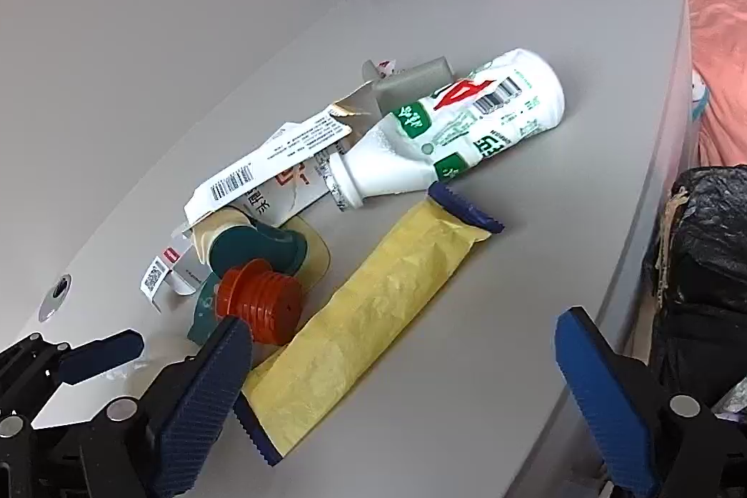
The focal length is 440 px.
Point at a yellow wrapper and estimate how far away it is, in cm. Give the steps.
Location: (300, 383)
Opposite edges: (334, 294), (388, 346)
Span in pixels = sqrt((388 - 334)^2 + (346 - 294)^2) = 75 px
Physical span ≈ 3.2 cm
Depth = focal length * physical span / span in pixels = 440 * 3.2 / 75 = 18.8 cm
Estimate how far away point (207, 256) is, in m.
0.22
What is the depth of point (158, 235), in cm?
34.9
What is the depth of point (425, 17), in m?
0.44
